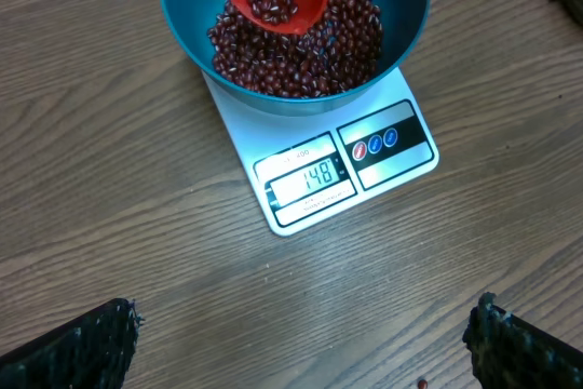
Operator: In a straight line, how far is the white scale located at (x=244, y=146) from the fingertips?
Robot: 202 millimetres
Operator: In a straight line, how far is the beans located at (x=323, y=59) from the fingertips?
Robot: 217 millimetres
